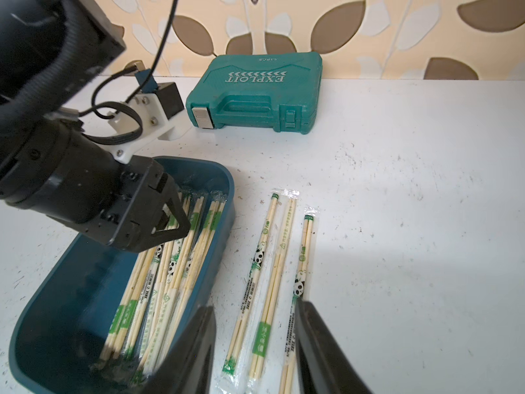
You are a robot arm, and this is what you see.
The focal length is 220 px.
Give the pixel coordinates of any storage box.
<43, 307>
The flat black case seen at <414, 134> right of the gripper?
I don't see the flat black case anywhere in the frame.
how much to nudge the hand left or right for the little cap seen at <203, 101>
I can't spot any little cap.
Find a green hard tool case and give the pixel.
<254, 98>
